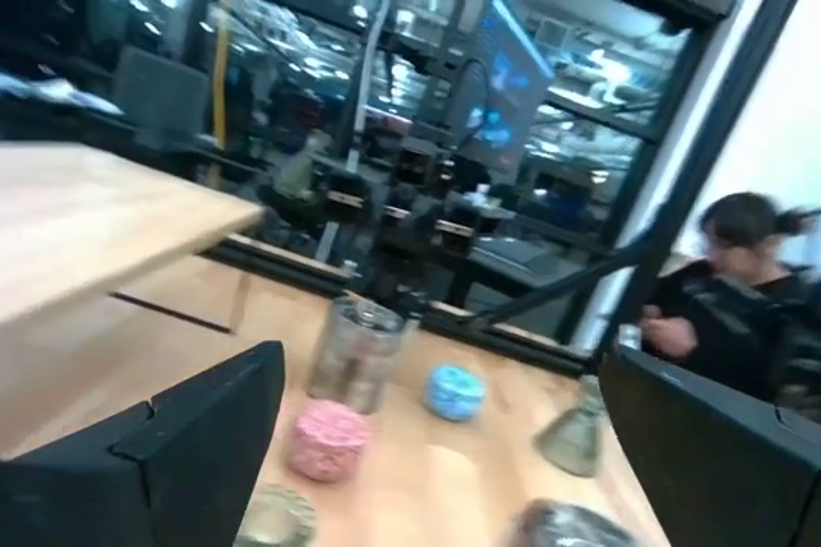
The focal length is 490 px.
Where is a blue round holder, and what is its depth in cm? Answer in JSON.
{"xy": [456, 388], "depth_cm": 51.6}
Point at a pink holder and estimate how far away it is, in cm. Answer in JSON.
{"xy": [332, 430], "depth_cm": 37.1}
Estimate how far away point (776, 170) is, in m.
2.725
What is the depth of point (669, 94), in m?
3.635
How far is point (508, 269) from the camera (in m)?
1.148
